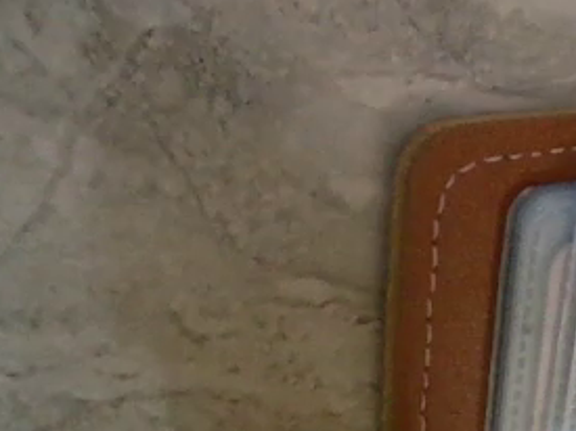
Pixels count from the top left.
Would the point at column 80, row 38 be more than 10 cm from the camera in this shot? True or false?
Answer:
false
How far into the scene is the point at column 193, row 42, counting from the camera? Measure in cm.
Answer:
6.9 cm
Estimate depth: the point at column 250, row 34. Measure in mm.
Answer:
69 mm
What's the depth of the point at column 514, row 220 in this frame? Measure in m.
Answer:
0.080 m
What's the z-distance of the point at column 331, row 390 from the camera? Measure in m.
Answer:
0.088 m
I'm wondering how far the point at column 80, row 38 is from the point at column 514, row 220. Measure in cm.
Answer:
4.3 cm
